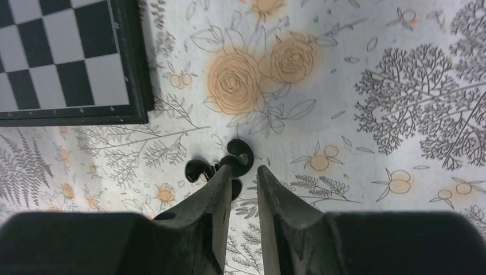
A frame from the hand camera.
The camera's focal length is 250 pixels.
- forward distance from the gripper tips along the gripper's axis to the board at [75, 79]: 8.1 centimeters
- side offset from the gripper to the board at [75, 79]: left 13.5 centimeters
